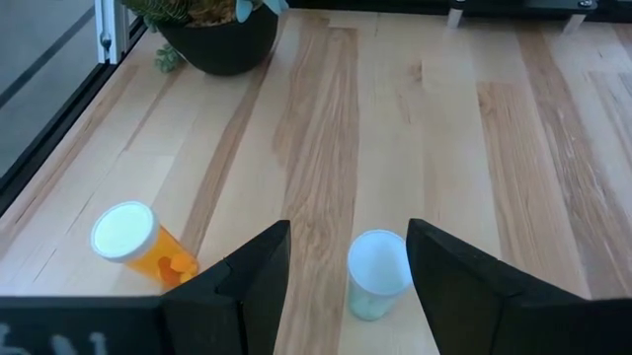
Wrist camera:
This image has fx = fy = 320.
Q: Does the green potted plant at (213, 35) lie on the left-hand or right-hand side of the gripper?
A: Left
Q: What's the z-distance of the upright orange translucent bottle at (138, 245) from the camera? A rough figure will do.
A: 131 millimeters
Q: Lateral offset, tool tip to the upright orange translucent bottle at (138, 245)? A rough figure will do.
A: 86 millimeters to the left
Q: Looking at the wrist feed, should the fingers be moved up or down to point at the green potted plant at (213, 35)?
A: Up
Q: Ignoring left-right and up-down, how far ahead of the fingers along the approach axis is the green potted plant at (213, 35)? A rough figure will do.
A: 157 millimeters
